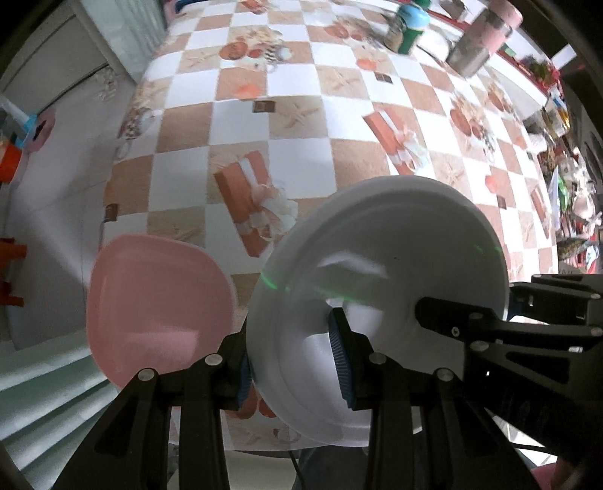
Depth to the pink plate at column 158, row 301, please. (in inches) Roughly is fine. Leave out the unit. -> 8
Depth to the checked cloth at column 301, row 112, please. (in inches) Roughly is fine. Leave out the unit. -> 9
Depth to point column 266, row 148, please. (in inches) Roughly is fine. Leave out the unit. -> 9
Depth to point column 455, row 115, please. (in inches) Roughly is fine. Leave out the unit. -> 10
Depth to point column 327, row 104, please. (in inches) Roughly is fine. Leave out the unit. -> 9
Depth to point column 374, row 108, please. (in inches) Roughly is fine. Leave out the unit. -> 9
